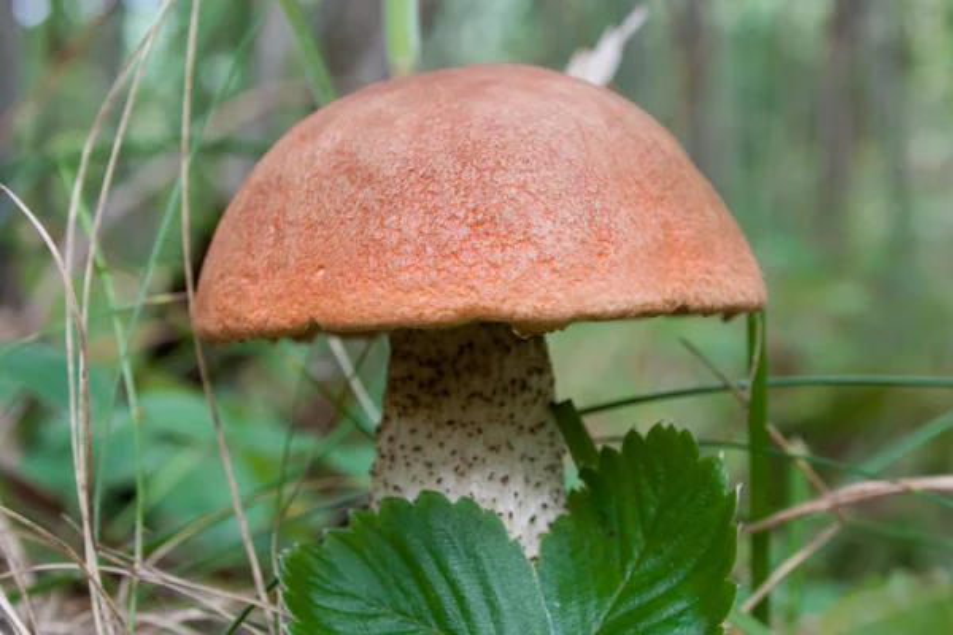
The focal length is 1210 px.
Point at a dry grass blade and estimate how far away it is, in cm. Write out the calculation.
Pixel: (771, 426)
Edge pixels: (686, 340), (844, 519)
Size in the image = sqrt((844 - 686)**2 + (519 - 340)**2) = 239 px
Real size ~ 4.8 cm
Distance = focal length * real size / size in the image = 1210 * 4.8 / 239 = 24.3 cm
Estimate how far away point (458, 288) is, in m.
0.18
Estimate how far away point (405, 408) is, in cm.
21.7
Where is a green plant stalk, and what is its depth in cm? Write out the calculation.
Pixel: (758, 457)
Edge pixels: (755, 315), (764, 623)
Size in the image = sqrt((764 - 755)**2 + (623 - 315)**2) = 308 px
Real size ~ 5.4 cm
Distance = focal length * real size / size in the image = 1210 * 5.4 / 308 = 21.2 cm
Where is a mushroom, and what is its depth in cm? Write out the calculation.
Pixel: (470, 261)
Edge pixels: (199, 289), (742, 237)
Size in the image = sqrt((742 - 199)**2 + (289 - 237)**2) = 545 px
Real size ~ 8.6 cm
Distance = focal length * real size / size in the image = 1210 * 8.6 / 545 = 19.1 cm
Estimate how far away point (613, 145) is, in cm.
19.4
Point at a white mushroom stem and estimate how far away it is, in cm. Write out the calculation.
Pixel: (474, 424)
Edge pixels: (407, 330), (545, 531)
Size in the image = sqrt((545 - 407)**2 + (531 - 330)**2) = 244 px
Real size ~ 4.3 cm
Distance = focal length * real size / size in the image = 1210 * 4.3 / 244 = 21.3 cm
